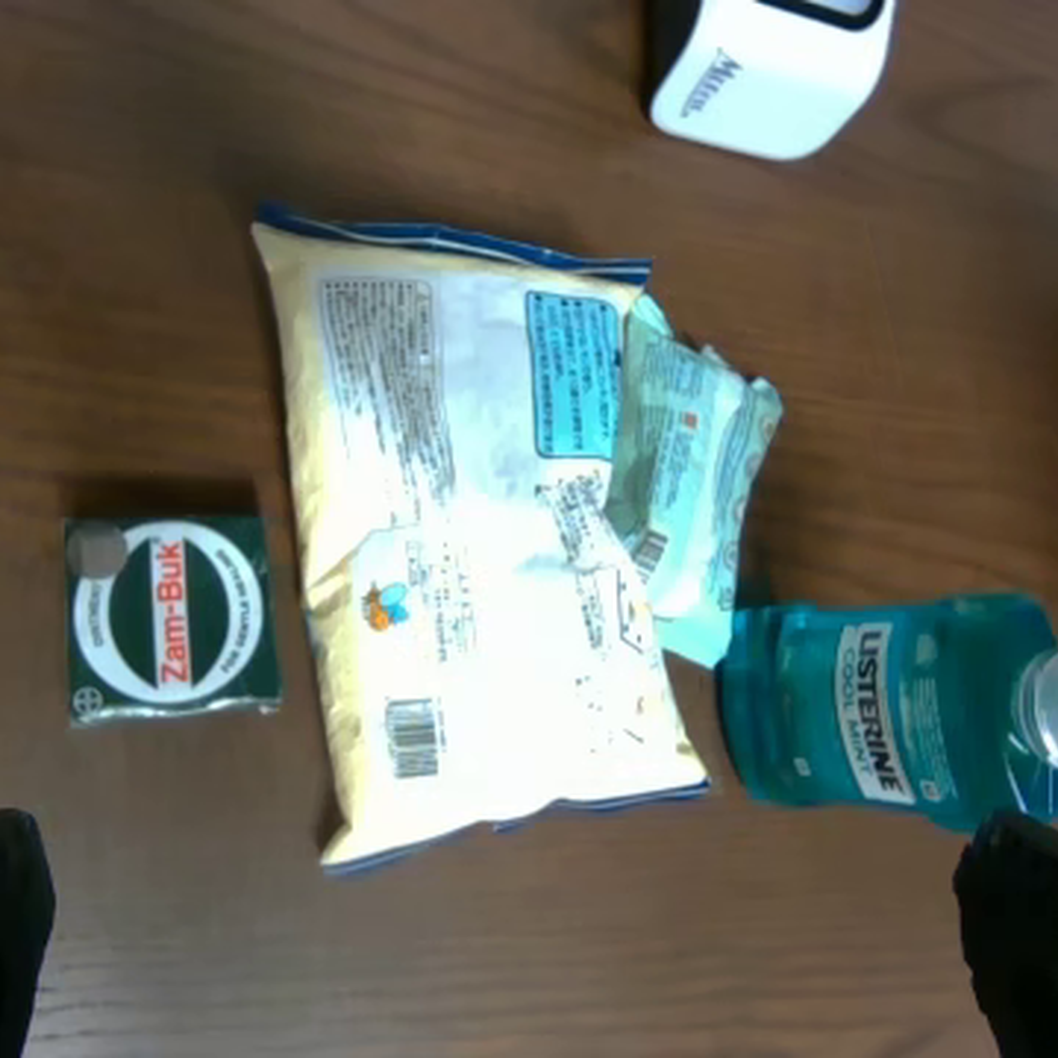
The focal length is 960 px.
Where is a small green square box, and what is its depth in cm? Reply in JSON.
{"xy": [168, 615], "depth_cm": 29.1}
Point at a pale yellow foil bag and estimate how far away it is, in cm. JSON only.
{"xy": [462, 559], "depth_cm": 30.6}
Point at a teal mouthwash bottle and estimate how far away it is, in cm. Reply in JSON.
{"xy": [900, 706], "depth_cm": 29.3}
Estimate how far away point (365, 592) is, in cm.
30.9
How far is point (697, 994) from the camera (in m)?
0.359
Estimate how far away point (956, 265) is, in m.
0.468
